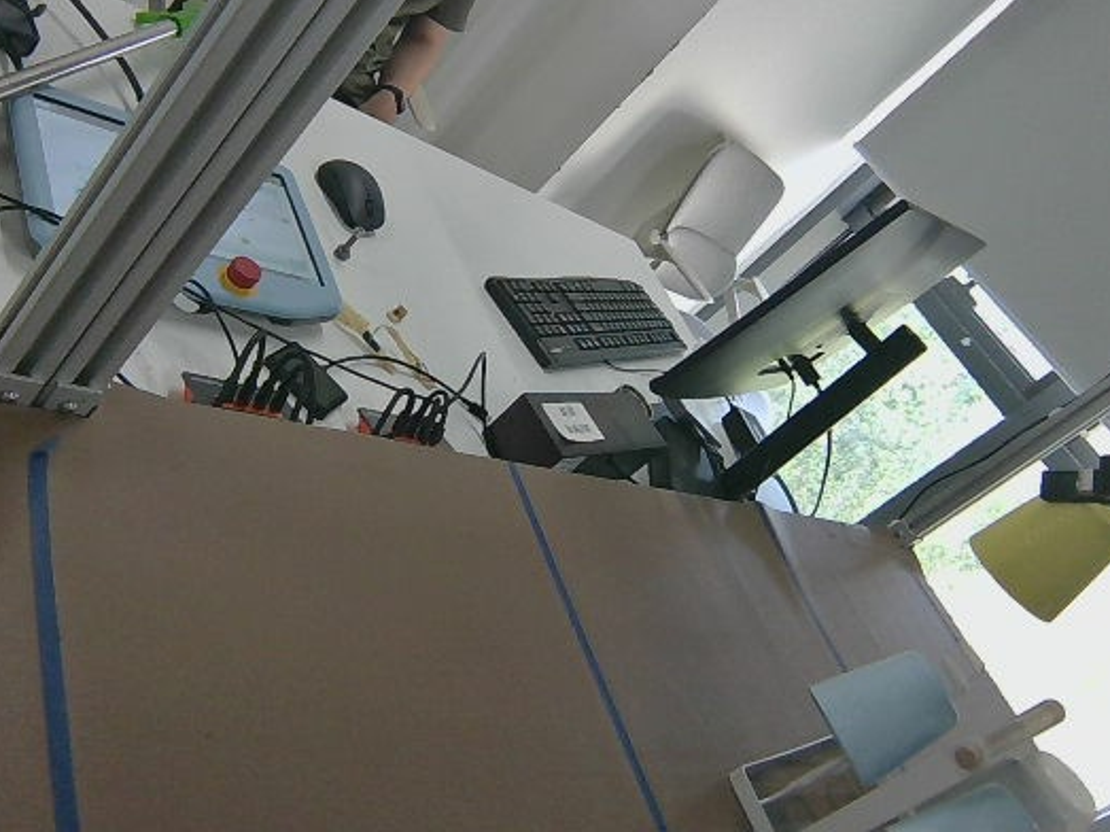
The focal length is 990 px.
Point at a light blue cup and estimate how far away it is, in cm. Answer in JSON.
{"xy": [886, 709], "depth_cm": 69.2}
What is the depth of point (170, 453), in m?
0.585
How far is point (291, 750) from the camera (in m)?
0.508
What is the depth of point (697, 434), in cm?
127.5
